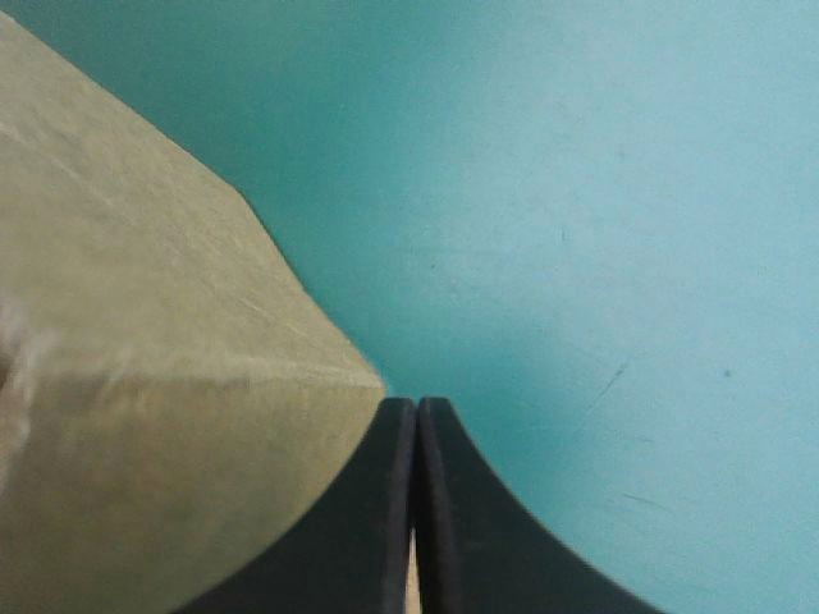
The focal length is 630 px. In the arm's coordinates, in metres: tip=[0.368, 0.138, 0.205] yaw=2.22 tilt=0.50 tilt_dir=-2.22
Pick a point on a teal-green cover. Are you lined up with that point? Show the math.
Teal-green cover: at (576, 256)
Going straight down, the gripper lands at: (456, 400)
Offset right in the image: about 0.045 m
Offset up in the image: about 0.055 m
Image right, in the arm's axes = (cos(yaw), sin(yaw)) = (cos(2.22), sin(2.22)) = (-0.605, 0.797)
Image up, in the arm's axes = (-sin(yaw), cos(yaw)) = (-0.797, -0.605)
Move = offset right * image right + offset up * image up = 0.045 * (-0.605, 0.797) + 0.055 * (-0.797, -0.605) = (-0.071, 0.003) m
New position = tip + move = (0.368, 0.138) + (-0.071, 0.003) = (0.297, 0.141) m
Distance to move = sqrt((-0.071)^2 + 0.003^2) = 0.071 m
Lined up (within 0.02 m)? 0.071 >= 0.02, so no
